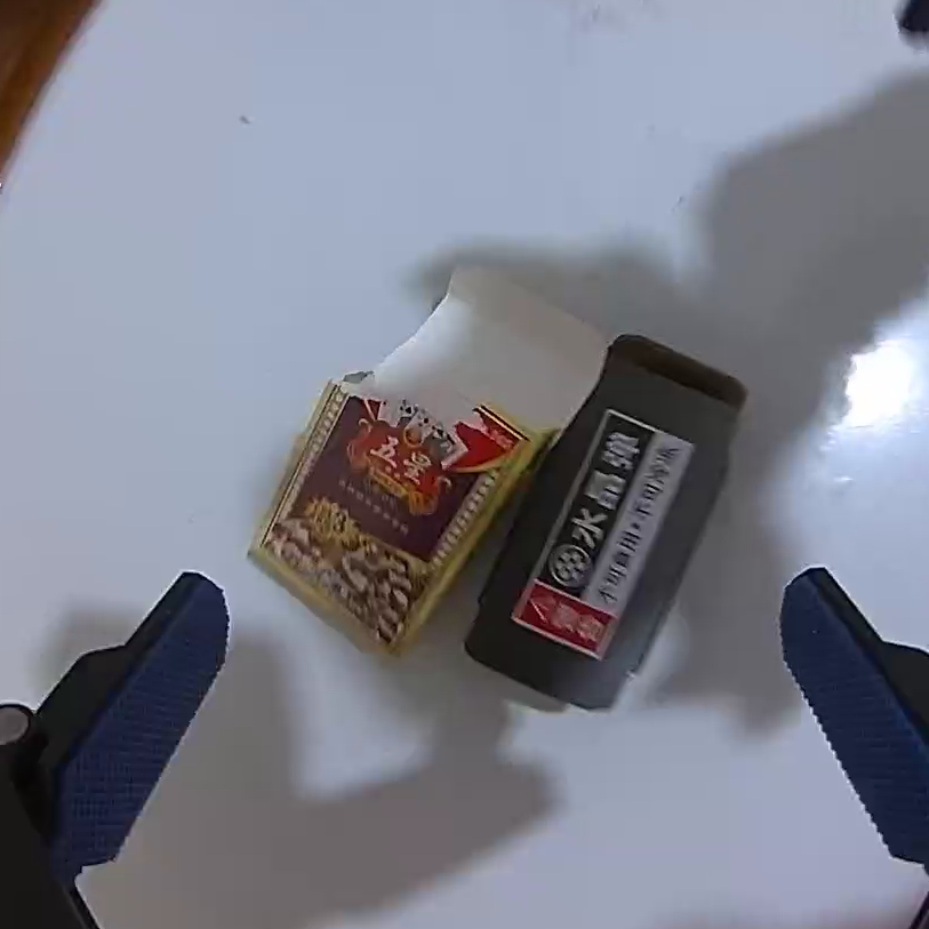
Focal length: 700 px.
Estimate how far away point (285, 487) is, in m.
0.204
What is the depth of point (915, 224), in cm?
23.7
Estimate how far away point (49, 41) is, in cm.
58.0
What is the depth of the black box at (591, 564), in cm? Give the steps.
True span ≈ 10.9 cm
Edge pixels: (533, 689), (688, 357)
Apparent span = √((688 − 533)² + (689 − 357)²) = 366 px
Depth = focal length × true span / apparent span = 700 × 10.9 / 366 = 20.8 cm
